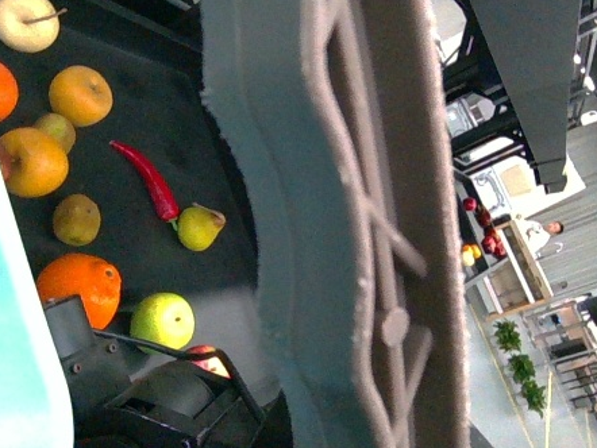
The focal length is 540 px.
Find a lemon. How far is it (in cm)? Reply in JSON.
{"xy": [77, 212], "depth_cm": 65.5}
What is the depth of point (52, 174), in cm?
61.0
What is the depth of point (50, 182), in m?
0.615
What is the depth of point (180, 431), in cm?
26.0
